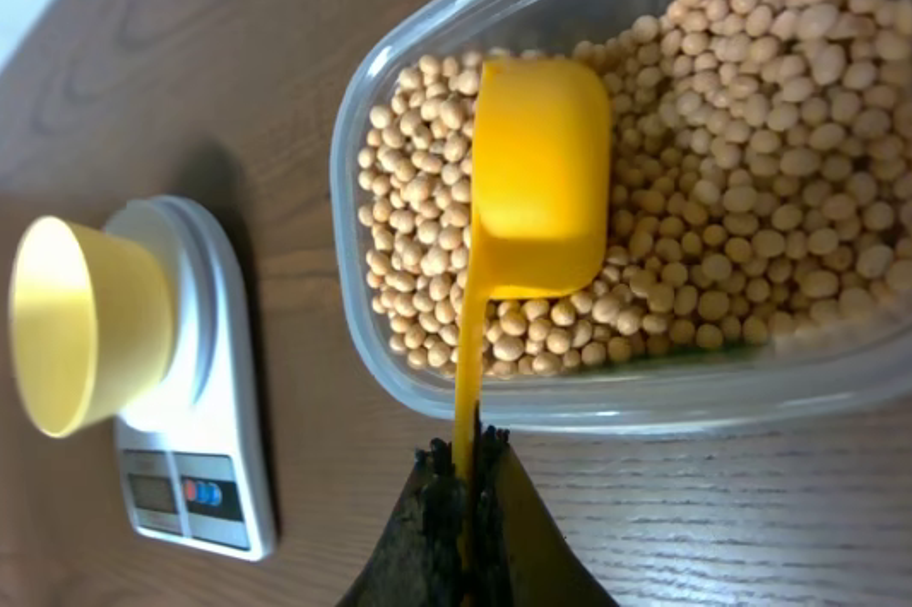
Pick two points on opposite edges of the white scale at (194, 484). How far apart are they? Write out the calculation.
Physical size ≈ 21.7 cm
Edges: (158, 197), (203, 550)
Size in pixels = √((203 - 158)² + (550 - 197)²) = 356 px
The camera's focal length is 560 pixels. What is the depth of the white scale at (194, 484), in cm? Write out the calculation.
Distance = focal length · physical size / size in pixels = 560 · 21.7 / 356 = 34.1 cm
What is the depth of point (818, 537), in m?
0.161
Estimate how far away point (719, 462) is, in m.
0.178
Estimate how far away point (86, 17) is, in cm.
47.4
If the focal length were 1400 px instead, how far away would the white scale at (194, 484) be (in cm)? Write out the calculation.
Distance = focal length · physical size / size in pixels = 1400 · 21.7 / 356 = 85.3 cm
